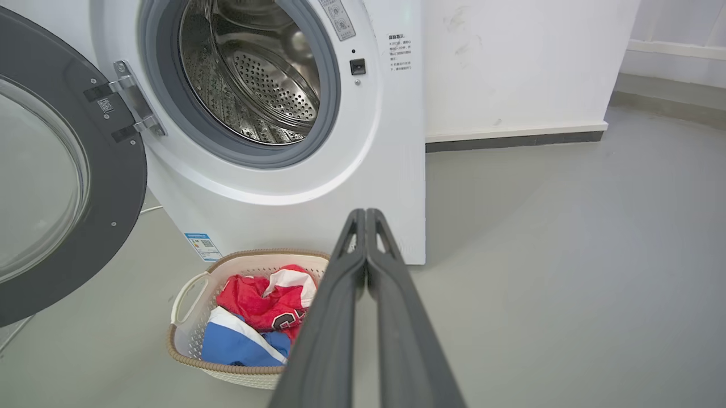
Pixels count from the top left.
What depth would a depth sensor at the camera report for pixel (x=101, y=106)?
approximately 18 in
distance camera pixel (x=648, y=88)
approximately 49 in
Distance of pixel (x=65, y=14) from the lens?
approximately 16 in
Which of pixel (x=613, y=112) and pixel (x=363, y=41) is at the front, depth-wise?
pixel (x=363, y=41)
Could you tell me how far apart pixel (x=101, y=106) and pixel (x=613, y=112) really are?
approximately 67 in
